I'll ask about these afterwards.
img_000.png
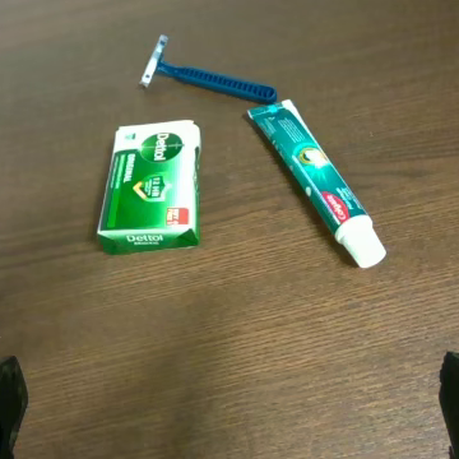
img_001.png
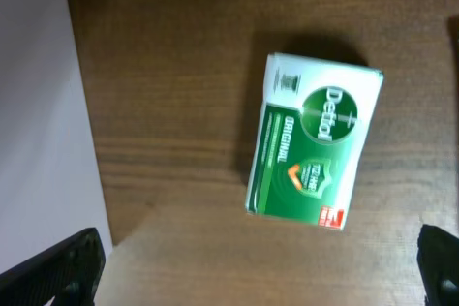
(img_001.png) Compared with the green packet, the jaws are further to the left in the image.
